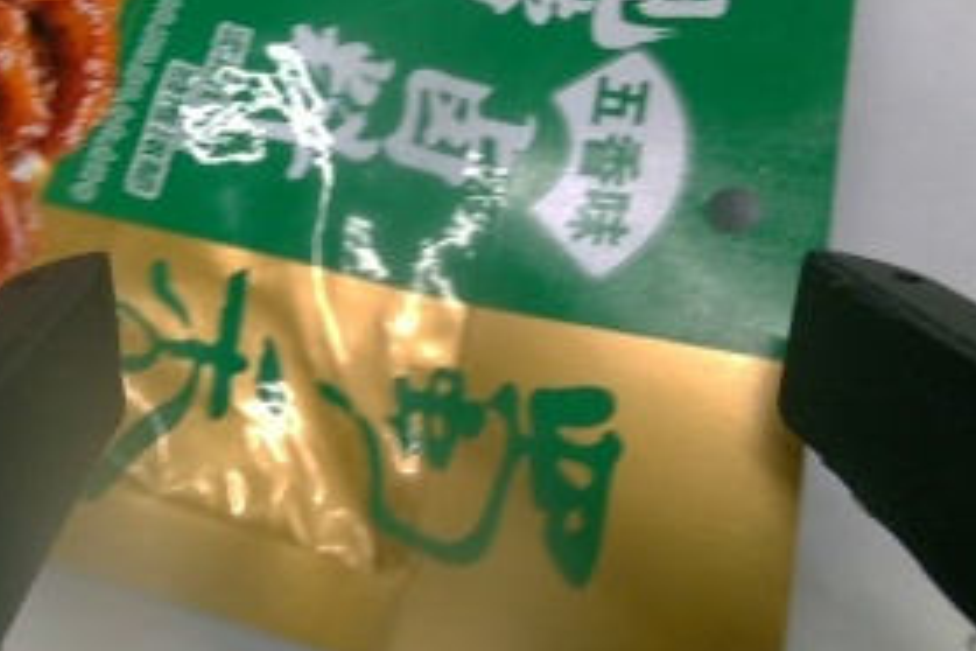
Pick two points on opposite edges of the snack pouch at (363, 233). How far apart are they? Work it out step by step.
True size ≈ 13.1 cm
Edges: (50, 230), (823, 238)
Apparent size = √((823 - 50)² + (238 - 230)²) = 773 px
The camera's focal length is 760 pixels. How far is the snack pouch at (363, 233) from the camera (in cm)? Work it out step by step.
Distance from the camera = focal length · true size / apparent size = 760 · 13.1 / 773 = 12.9 cm
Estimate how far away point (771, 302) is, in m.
0.12
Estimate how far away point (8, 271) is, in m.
0.14
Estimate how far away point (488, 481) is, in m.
0.12
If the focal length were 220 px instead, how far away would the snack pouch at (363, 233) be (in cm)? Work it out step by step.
Distance from the camera = focal length · true size / apparent size = 220 · 13.1 / 773 = 3.7 cm
